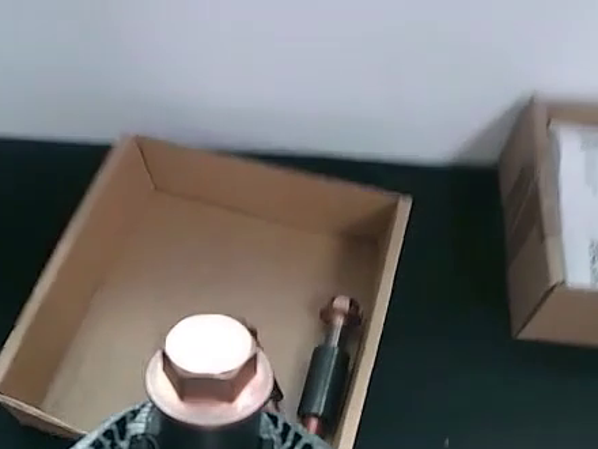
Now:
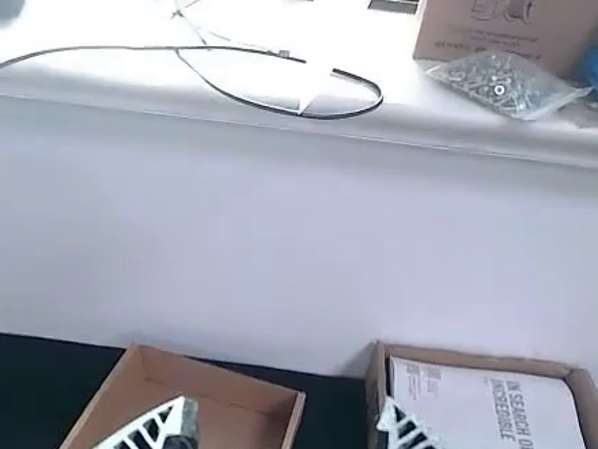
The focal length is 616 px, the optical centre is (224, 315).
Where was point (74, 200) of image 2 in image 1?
out of view
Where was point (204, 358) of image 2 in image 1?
[243, 151]
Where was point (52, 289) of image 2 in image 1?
out of view
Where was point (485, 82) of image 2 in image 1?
out of view
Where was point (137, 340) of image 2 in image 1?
[134, 129]
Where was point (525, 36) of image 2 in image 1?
out of view
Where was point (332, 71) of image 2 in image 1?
out of view
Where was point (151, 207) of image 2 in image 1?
out of view
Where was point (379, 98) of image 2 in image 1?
out of view
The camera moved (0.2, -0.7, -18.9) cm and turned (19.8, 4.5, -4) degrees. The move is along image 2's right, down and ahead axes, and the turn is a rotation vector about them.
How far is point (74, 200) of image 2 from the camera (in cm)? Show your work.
In image 1: out of view, so can't triangulate
Depth ≈ 47.8 cm
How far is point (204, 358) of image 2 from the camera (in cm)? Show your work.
In image 1: (243, 151)
Lens distortion: small
Corrected for the turn = (243, 151) rotated by (-19.8, -4.5, 4) degrees = (198, 368)
Shift in y = 368 - 358 = 10 px
Pixels from centre = 368 - 315 = 53 px
Depth = (focal length · move down - pixels from centre · move ahead) / shift = (616 · (-0.7) - 53 · (-18.9)) / 10 = (-431.2 - (-1001.7)) / 10 = 570.5 / 10 = 57.0 cm
